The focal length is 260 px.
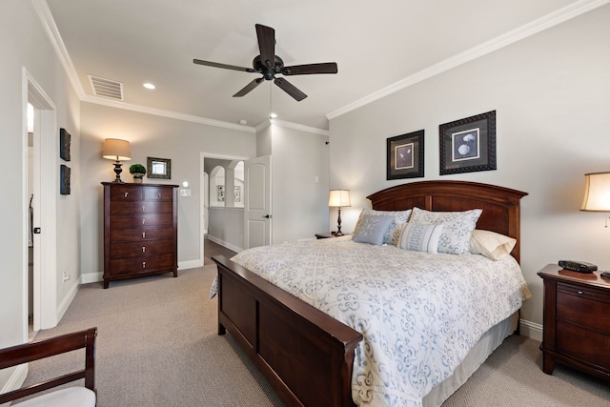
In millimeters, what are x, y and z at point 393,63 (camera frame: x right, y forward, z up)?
(991, 2900, 1574)

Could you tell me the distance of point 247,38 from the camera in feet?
8.14

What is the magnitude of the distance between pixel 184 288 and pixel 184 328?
3.97ft

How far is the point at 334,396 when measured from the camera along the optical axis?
108 cm

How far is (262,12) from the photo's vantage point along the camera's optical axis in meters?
2.14

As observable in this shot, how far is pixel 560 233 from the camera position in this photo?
2.17m

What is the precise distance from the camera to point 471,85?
270cm

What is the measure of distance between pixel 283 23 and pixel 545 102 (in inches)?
93.9

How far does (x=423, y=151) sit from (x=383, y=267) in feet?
6.43

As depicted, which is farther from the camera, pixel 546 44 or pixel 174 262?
pixel 174 262

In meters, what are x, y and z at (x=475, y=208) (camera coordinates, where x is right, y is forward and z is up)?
(1.74, 2.64, -0.05)

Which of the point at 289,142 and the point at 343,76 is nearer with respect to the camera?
the point at 343,76

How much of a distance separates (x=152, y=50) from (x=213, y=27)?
0.82m

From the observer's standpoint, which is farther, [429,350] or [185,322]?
[185,322]

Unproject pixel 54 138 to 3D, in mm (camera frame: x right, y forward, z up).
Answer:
(-2442, 2520, 633)

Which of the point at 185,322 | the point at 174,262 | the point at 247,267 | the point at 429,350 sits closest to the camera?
the point at 429,350

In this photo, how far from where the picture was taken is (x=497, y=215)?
2492mm

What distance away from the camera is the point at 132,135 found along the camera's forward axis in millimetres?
4164

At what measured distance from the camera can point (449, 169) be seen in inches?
114

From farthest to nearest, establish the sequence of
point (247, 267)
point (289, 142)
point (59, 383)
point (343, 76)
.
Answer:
point (289, 142) → point (343, 76) → point (247, 267) → point (59, 383)

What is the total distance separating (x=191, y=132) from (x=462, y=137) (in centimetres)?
427

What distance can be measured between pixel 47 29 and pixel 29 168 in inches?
69.5

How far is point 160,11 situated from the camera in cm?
215
